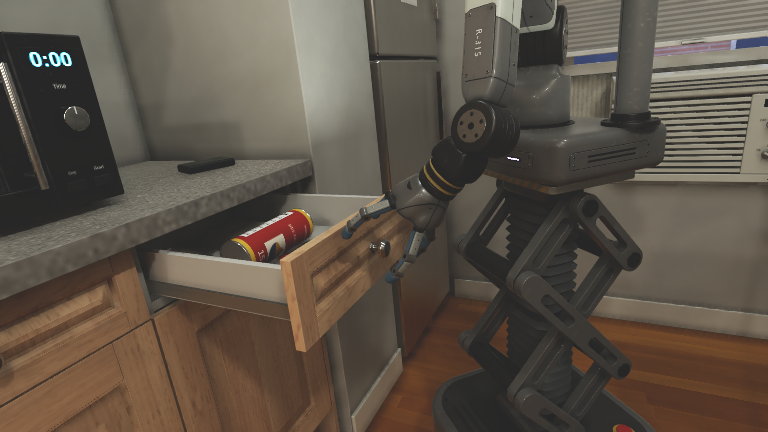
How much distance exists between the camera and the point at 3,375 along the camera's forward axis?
0.546 metres

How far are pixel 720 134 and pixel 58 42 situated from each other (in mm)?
1864

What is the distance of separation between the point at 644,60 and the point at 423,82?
1.067 metres

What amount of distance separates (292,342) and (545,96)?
82.8cm

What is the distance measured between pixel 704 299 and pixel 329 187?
5.152 ft

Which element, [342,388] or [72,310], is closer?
[72,310]

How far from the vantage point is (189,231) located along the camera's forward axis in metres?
1.016

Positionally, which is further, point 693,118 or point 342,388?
point 693,118

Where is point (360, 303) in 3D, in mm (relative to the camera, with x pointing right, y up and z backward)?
(-74, -276, -1327)

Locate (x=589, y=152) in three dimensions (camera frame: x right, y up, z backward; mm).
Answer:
(327, 101, -671)

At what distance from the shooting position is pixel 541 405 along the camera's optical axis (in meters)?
0.864

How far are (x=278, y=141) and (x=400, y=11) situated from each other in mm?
698

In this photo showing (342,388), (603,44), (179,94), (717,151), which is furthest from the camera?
(603,44)

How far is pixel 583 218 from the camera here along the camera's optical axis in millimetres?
770

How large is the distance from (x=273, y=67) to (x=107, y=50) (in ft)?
1.820

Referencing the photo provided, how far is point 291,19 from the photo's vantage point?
0.965 metres

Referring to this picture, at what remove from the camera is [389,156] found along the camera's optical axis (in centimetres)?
141.9

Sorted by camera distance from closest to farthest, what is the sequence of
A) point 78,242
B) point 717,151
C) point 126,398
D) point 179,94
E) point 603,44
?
point 78,242 → point 126,398 → point 179,94 → point 717,151 → point 603,44

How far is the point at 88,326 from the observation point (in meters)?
0.639

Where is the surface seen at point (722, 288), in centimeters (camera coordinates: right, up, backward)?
(131.2, -28.1, -163.3)

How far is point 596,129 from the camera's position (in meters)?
0.700

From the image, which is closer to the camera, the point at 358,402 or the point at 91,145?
the point at 91,145

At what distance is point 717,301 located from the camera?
5.429 feet
